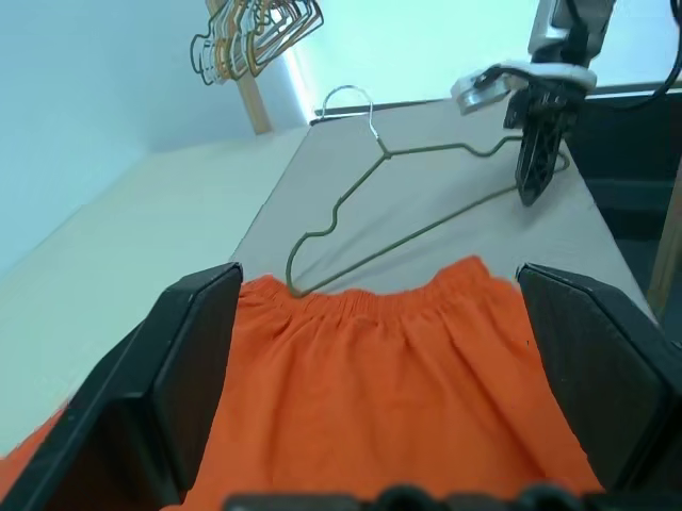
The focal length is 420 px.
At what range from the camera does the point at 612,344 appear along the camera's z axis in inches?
2.75

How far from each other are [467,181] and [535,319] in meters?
0.398

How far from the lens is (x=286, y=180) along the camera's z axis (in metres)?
0.641

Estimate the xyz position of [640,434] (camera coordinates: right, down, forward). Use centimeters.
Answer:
(4.5, 2.7, 6.4)

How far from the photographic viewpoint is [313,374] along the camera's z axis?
30.4 centimetres

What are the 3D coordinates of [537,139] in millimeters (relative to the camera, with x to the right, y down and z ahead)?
(182, -109, 391)

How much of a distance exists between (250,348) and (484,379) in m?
0.180

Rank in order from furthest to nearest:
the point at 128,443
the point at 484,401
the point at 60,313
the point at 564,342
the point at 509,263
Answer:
the point at 60,313, the point at 509,263, the point at 484,401, the point at 564,342, the point at 128,443

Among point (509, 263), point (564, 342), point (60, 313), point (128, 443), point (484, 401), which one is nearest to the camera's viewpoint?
point (128, 443)

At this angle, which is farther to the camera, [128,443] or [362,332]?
[362,332]

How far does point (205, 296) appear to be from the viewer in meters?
0.079

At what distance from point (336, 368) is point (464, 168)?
30.9 centimetres

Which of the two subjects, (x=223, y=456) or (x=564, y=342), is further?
(x=223, y=456)

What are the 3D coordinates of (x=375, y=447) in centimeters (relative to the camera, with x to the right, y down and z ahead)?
(2.0, 11.2, 24.6)

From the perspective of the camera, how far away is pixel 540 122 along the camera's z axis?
0.387 metres

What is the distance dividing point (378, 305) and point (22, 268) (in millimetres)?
613

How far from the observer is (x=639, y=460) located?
2.55 inches

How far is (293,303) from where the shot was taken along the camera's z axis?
37.4 cm

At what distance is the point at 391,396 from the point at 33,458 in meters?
0.235

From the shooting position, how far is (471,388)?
251 mm

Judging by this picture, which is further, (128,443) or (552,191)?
(552,191)

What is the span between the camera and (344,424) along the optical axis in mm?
263
